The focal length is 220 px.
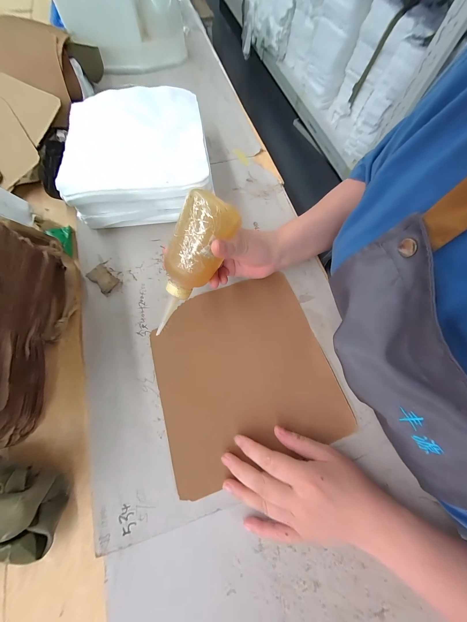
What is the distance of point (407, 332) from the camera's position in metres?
0.186

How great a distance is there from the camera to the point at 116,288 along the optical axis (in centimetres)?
33.7

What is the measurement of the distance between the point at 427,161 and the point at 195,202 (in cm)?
19.4

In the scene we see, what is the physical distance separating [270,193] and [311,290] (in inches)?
8.00

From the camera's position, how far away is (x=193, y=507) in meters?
0.242

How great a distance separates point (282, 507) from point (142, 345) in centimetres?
24.2

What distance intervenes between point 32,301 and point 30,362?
0.082 metres

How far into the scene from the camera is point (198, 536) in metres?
0.233

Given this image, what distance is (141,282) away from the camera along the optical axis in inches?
13.50

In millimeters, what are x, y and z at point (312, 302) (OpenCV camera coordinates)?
(118, -12, 333)

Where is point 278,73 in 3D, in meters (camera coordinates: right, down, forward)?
(0.341, -1.796, 1.681)

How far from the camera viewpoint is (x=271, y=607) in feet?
0.710

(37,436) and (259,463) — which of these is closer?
(259,463)

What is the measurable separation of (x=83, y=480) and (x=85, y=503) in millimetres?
22

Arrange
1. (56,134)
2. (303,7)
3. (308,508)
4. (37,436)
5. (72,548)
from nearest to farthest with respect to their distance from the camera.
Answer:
(308,508), (72,548), (37,436), (56,134), (303,7)

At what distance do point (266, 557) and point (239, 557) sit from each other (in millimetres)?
28

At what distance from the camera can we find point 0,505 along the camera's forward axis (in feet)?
0.630

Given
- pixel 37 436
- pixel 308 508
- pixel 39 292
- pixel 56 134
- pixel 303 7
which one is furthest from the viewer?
pixel 303 7

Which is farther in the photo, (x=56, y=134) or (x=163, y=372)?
(x=56, y=134)

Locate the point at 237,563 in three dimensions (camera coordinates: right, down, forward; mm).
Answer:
(4, 260, 228)

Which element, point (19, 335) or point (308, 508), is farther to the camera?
point (19, 335)

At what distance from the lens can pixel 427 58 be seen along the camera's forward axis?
83.2 centimetres

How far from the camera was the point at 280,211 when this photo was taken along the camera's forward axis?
0.396m
